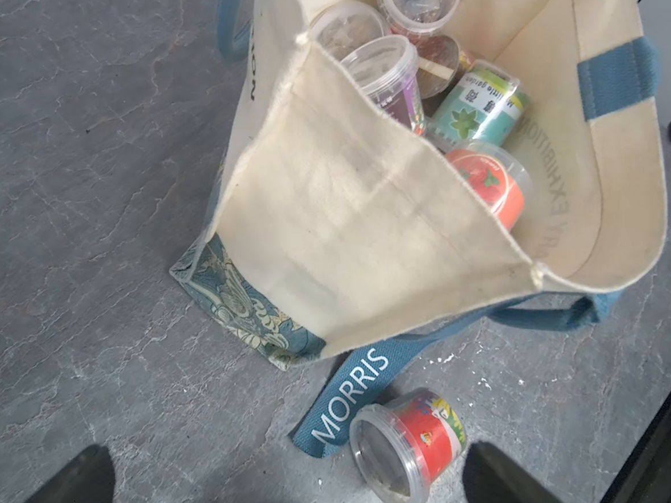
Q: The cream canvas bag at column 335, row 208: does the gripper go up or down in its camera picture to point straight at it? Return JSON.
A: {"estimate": "up"}
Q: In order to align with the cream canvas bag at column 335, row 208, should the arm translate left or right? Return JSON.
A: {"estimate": "right"}
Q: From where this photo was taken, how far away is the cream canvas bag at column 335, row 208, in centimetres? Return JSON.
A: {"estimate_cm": 16.6}
